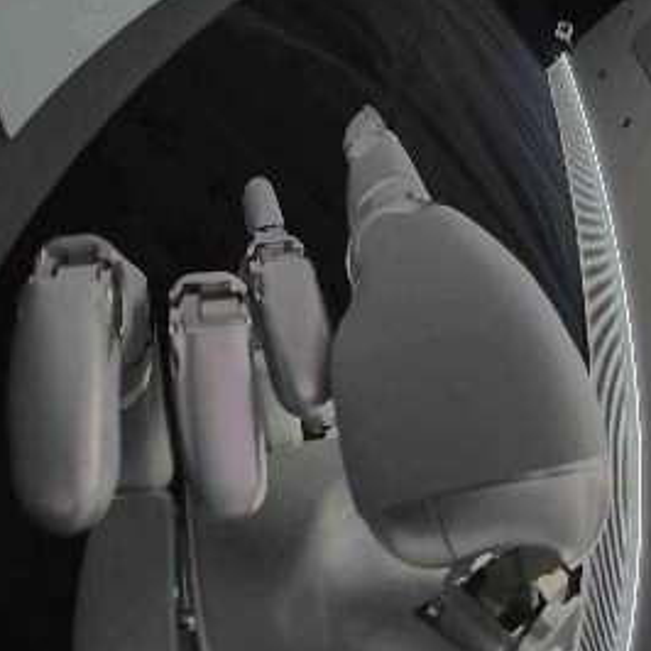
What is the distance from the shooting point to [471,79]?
3.906ft

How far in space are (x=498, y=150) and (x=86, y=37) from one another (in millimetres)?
1409

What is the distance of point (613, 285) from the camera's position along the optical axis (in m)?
1.246

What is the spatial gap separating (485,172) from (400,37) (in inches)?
19.93

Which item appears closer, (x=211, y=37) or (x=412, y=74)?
(x=211, y=37)

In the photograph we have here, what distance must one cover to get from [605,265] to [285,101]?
1699 millimetres

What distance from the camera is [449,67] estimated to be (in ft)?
3.590

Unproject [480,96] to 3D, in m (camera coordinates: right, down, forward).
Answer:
(0.693, -0.798, 1.199)

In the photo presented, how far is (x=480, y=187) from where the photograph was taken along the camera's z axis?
1001 millimetres

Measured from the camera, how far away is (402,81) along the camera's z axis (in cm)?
88.4

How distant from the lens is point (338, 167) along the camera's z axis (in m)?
0.668

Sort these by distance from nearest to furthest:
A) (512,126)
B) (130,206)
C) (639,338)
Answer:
(130,206), (639,338), (512,126)

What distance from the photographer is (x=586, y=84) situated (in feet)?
5.986

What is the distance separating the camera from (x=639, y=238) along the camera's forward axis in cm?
117.4

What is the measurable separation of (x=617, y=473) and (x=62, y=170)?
5.302 feet

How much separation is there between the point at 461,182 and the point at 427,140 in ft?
0.526

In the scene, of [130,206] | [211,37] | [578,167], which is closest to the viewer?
[130,206]

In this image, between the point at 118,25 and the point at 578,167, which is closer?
the point at 118,25

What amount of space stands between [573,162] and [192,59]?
7.704 feet

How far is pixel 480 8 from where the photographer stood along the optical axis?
64.08 inches

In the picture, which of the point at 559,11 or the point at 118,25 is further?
the point at 559,11

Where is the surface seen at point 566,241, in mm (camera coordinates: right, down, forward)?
(1258, -306, 1405)

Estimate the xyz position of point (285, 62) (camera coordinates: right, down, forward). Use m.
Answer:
(-0.102, -0.479, 0.651)
